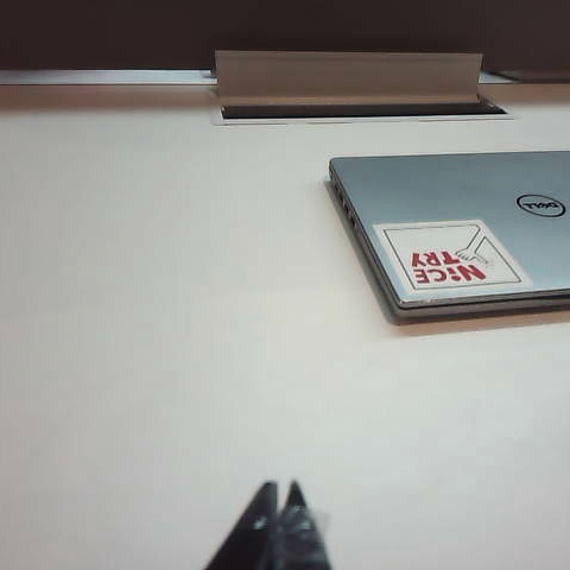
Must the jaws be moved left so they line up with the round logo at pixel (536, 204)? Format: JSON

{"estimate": false}

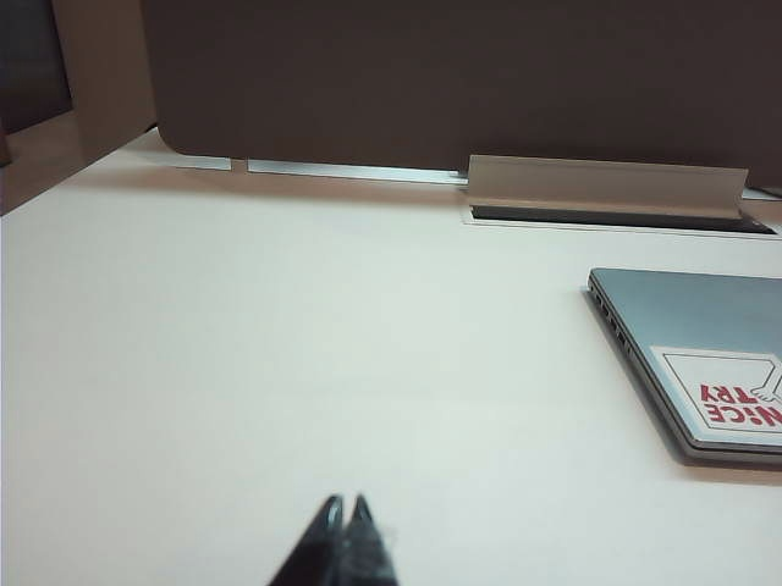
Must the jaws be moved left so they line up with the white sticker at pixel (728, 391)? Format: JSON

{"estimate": false}

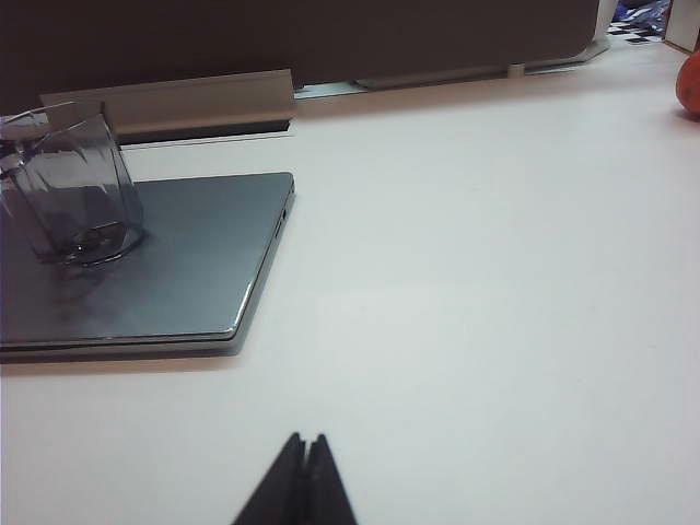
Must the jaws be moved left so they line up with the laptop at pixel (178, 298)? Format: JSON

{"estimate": true}

